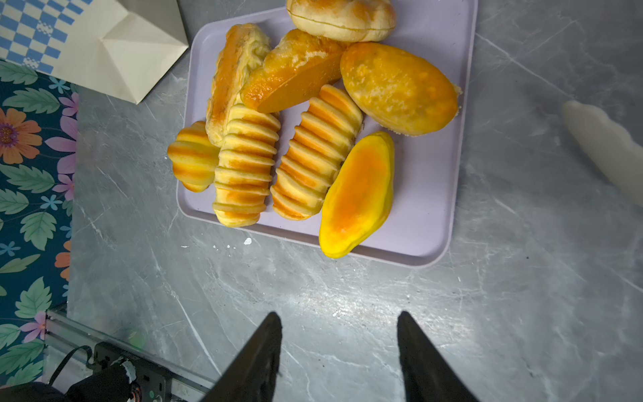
Query: Would the lilac tray at pixel (436,25) come within reach after the fingertips travel 20 centimetres straight toward it? True or false?
Result: False.
Query: Would the gripper's fingertips be past the smooth yellow bun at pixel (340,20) after a 30 centimetres push forward? True or false?
Result: True.
